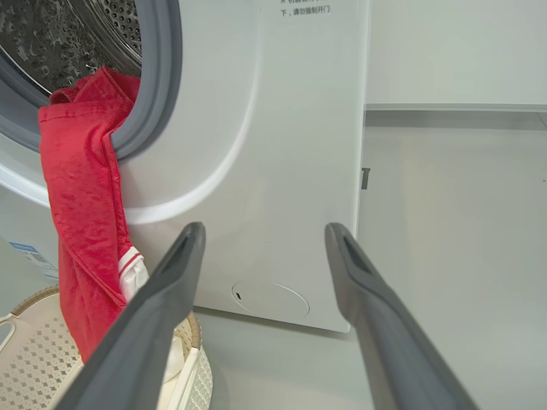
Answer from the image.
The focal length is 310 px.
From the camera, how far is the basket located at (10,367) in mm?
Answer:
Roughly 332 mm.
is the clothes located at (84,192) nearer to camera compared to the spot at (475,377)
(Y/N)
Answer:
Y.
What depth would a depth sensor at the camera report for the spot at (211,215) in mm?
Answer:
Roughly 303 mm.
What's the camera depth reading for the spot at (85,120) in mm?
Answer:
Roughly 293 mm.
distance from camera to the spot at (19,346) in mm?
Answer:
Roughly 345 mm.
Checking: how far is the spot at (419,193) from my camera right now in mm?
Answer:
Roughly 634 mm.
